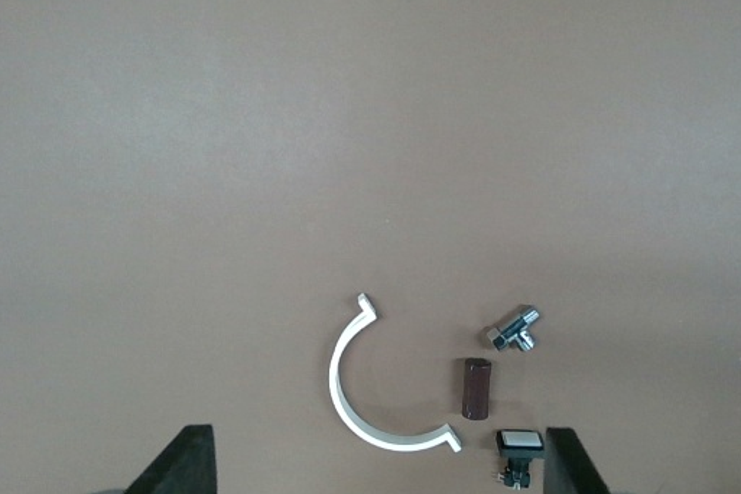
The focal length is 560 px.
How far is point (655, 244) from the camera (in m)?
0.610
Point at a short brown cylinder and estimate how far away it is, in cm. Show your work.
Location: (475, 396)
Edges: (475, 419), (477, 359)
Apparent size = √((477 - 475)² + (419 - 359)²) = 60 px
Real size ≈ 6.5 cm
Depth = focal length · real size / apparent size = 560 · 6.5 / 60 = 60.7 cm
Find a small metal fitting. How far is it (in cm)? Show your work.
Location: (514, 331)
Edges: (509, 319), (528, 349)
Apparent size = √((528 - 509)² + (349 - 319)²) = 36 px
Real size ≈ 4.0 cm
Depth = focal length · real size / apparent size = 560 · 4.0 / 36 = 62.2 cm
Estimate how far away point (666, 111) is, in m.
0.594
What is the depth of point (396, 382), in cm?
61.8
